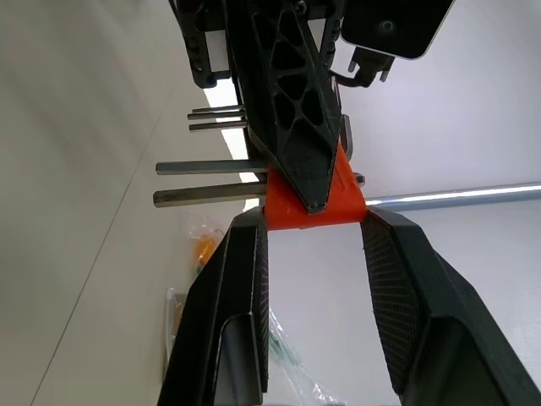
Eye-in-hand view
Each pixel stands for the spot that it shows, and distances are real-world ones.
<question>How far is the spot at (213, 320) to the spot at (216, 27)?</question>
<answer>Approximately 9.6 centimeters.</answer>
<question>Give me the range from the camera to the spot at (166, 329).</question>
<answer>Approximately 38.3 centimeters.</answer>
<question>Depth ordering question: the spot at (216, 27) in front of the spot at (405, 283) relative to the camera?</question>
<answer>No.</answer>
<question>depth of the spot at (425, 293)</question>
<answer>Approximately 6.1 centimeters.</answer>
